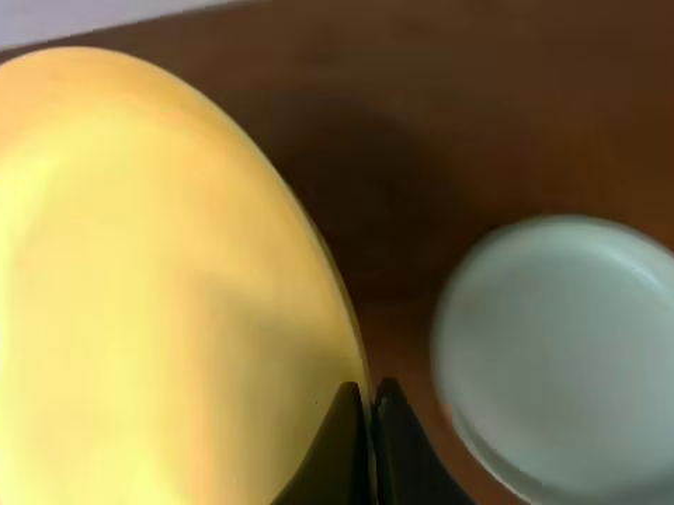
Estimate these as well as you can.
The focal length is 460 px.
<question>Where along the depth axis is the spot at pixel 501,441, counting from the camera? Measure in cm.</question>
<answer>approx. 28.3 centimeters</answer>
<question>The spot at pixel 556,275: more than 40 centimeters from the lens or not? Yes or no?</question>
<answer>no</answer>
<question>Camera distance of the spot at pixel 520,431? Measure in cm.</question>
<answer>approx. 28.4 centimeters</answer>
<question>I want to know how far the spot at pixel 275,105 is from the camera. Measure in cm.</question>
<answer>approx. 40.2 centimeters</answer>
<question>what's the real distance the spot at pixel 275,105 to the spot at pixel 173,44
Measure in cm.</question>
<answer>approx. 13.2 centimeters</answer>
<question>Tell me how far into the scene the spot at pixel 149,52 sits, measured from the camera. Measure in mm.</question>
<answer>approx. 440 millimeters</answer>
